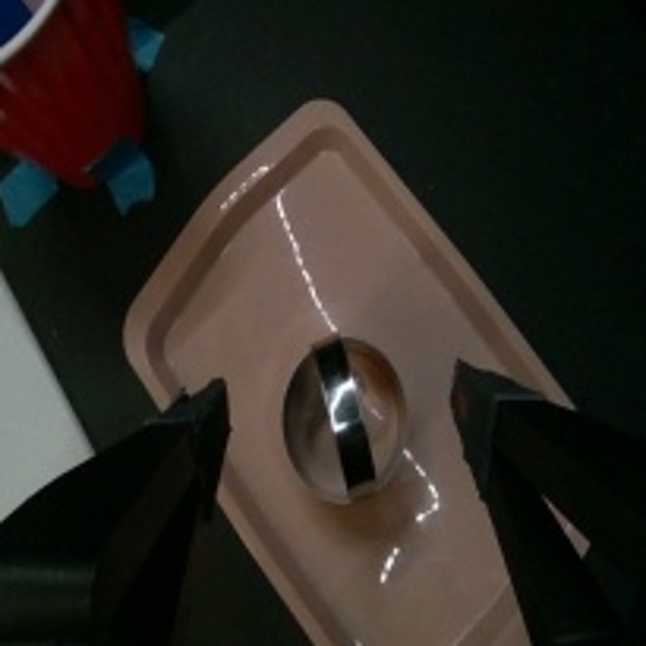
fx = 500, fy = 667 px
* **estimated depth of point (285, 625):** 21.3 cm
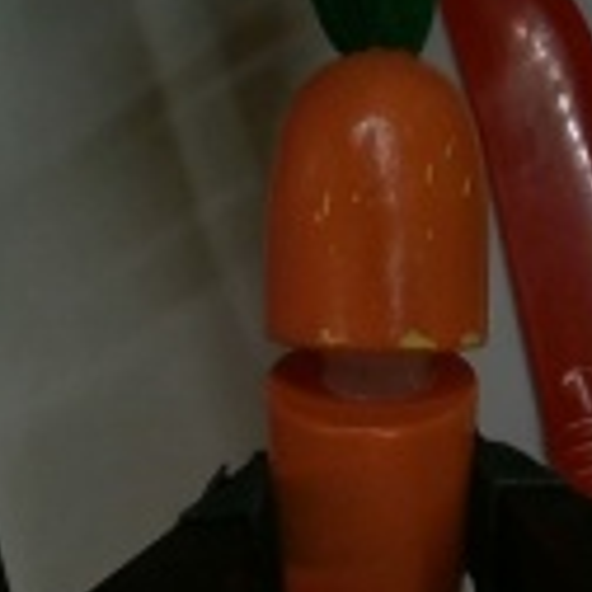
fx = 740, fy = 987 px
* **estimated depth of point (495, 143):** 21.6 cm
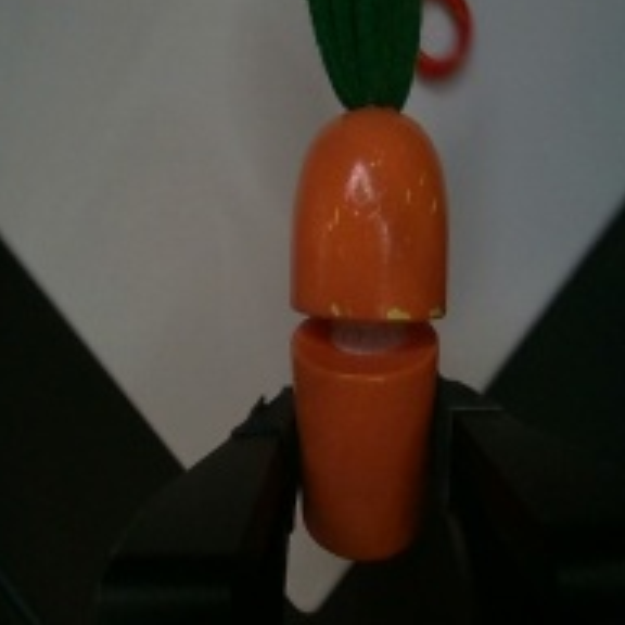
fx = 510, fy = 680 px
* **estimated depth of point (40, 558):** 23.6 cm
